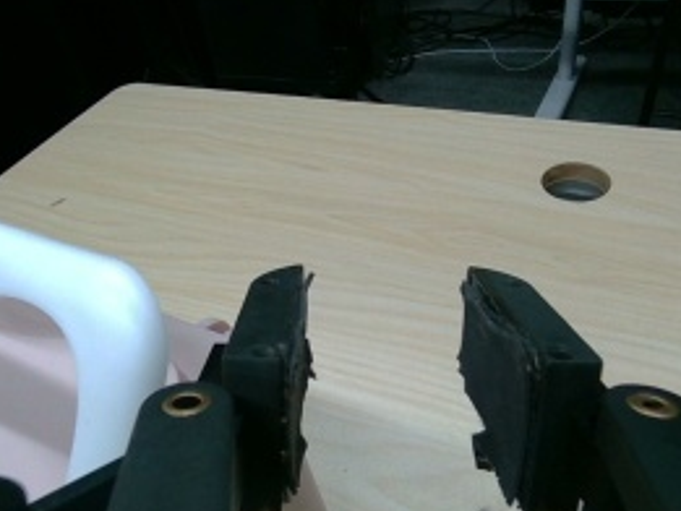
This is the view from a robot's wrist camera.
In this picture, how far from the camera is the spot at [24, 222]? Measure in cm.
Close to 51.2 centimeters.

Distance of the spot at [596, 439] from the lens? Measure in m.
The depth is 0.071 meters.

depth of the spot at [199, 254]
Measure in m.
Its depth is about 0.440 meters.

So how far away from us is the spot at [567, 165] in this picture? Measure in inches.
The camera is 17.8 inches from the spot at [567, 165].

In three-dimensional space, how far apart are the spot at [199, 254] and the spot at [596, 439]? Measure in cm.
Best guess: 39.6 centimeters.

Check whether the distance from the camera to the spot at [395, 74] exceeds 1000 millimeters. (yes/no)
yes

